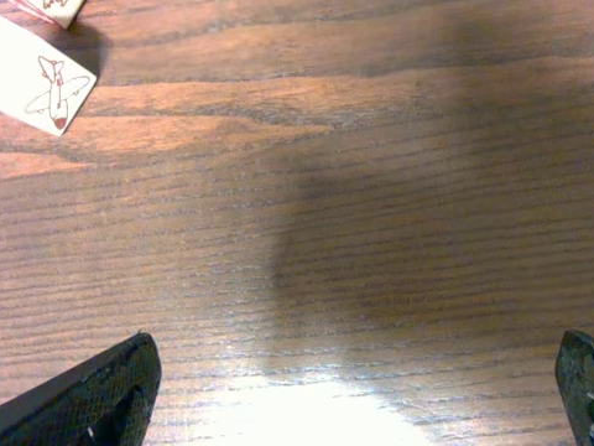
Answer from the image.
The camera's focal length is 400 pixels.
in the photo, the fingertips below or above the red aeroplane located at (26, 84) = Below.
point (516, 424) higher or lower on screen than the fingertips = Lower.
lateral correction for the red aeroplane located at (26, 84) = Left.
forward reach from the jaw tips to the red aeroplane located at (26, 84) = 84 mm.
